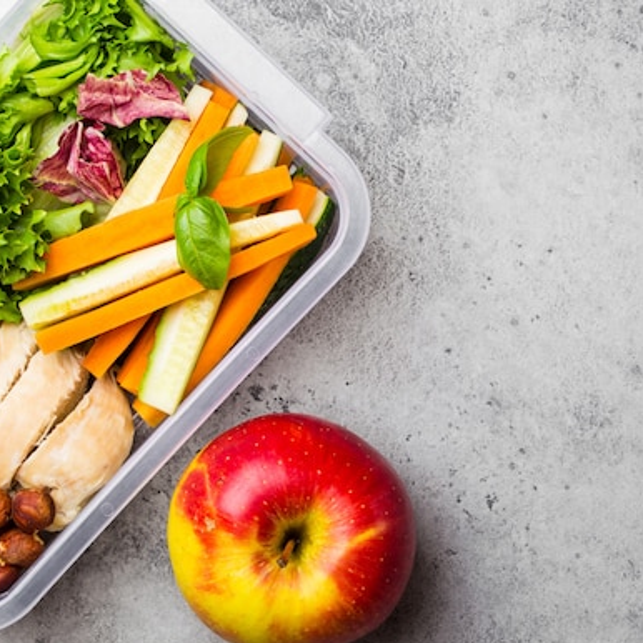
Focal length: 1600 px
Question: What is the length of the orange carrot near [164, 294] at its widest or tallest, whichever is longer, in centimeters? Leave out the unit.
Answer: 9.5

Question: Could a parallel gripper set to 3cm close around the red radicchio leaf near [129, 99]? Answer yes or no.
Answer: Yes.

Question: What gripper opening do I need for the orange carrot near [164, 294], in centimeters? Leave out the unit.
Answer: 0.8

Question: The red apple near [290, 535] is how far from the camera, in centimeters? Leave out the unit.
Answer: 48.6

